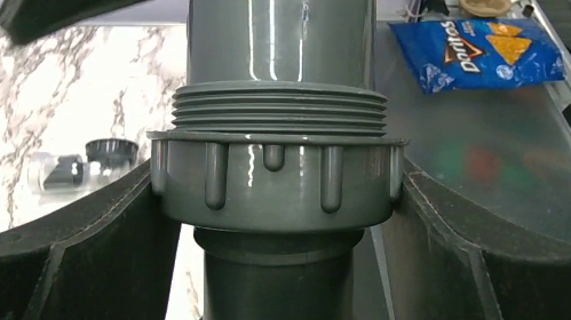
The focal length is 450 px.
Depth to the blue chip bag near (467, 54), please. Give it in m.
~0.806 m
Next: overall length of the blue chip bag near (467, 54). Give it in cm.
~28.3 cm
